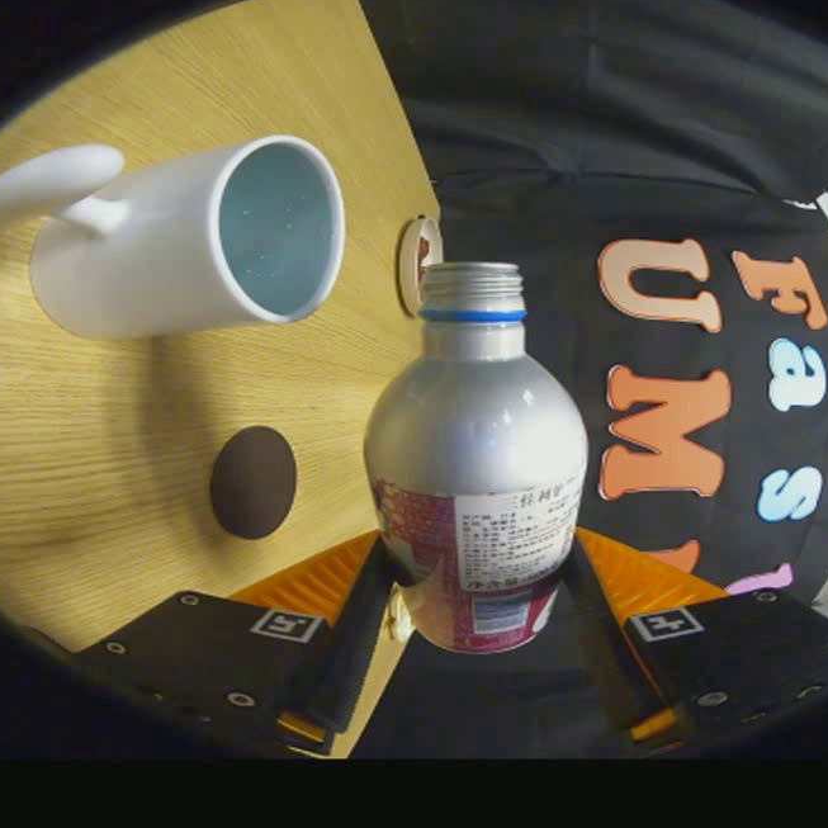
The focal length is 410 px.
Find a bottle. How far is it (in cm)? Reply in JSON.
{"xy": [476, 430], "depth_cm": 9.8}
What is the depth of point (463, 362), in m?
0.106
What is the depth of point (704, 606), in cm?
7.1
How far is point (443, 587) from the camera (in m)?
0.111
